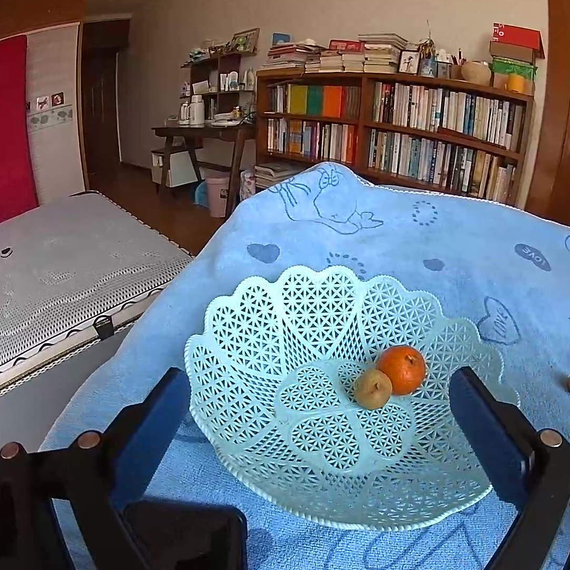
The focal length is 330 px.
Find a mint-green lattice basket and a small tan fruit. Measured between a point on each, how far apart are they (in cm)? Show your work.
Mint-green lattice basket: at (263, 488), depth ≈ 12.0 cm
Small tan fruit: at (373, 387), depth ≈ 21.5 cm
Difference in the image plane ≈ 6.5 cm
Depth difference = 21.5 - 12.0 = 9.5 cm
Distance = sqrt(difference in the image plane^2 + depth difference^2) = sqrt(6.5^2 + 9.5^2) = 11.5 cm
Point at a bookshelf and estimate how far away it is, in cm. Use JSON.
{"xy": [394, 125], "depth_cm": 146.3}
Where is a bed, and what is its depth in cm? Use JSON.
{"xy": [55, 262], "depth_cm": 102.6}
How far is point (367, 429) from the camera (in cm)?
20.7
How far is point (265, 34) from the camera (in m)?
1.874
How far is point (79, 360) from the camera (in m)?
0.773
